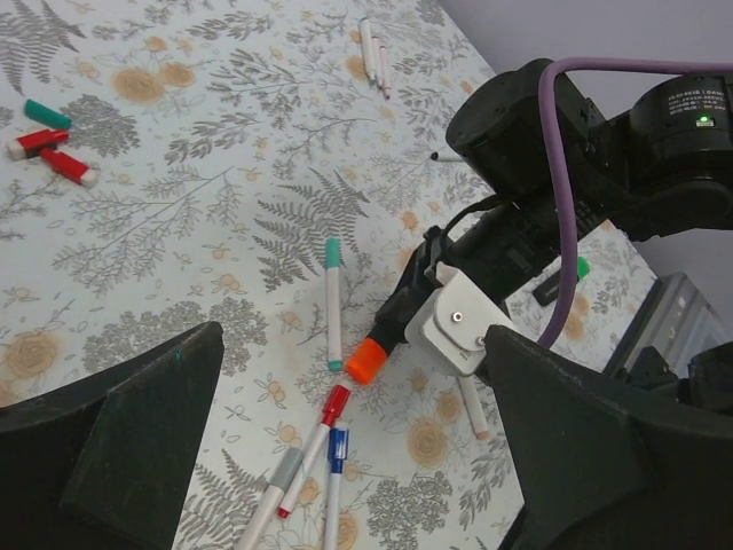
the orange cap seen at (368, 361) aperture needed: 4 cm
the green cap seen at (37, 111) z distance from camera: 35 cm
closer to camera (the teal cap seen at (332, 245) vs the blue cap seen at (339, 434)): the blue cap
